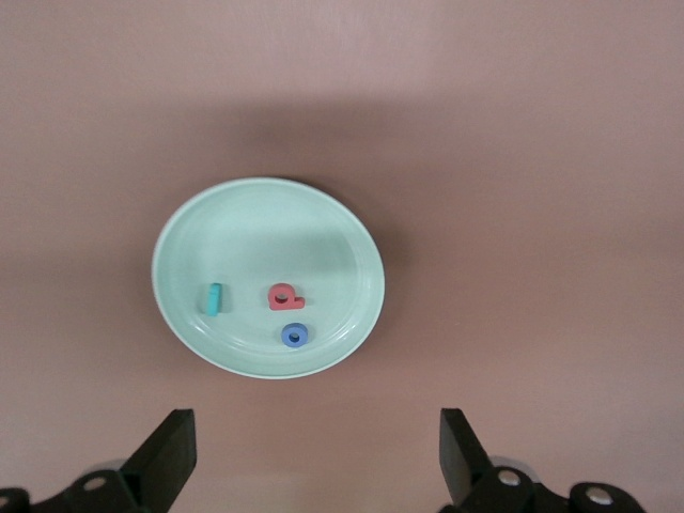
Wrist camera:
nearer the camera? the spot at pixel (415, 284) or the spot at pixel (481, 74)
Answer: the spot at pixel (481, 74)
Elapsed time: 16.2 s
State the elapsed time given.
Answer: The elapsed time is 16.2 s.
The spot at pixel (171, 357) farther than the spot at pixel (250, 150) by? I need it in millimetres. Roughly is fine.
Answer: roughly 86 mm
How far away from the viewer does the spot at pixel (315, 416) sit? I need it in millimetres. Roughly is fine.
Answer: roughly 463 mm
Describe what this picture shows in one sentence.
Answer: A pale green plate holding three small colourful pieces sits on a pinkish-brown surface, with two black gripper fingers reaching in from the bottom of the view.
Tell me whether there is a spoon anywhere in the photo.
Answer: No, there is no spoon in the photo.
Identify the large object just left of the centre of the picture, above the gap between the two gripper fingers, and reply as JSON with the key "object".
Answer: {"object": "plate"}
Length of the straight line joining the spot at pixel (265, 414) and the green plate seen at (257, 230)? I need it in millimetres. Roughly is fine.
Answer: roughly 221 mm
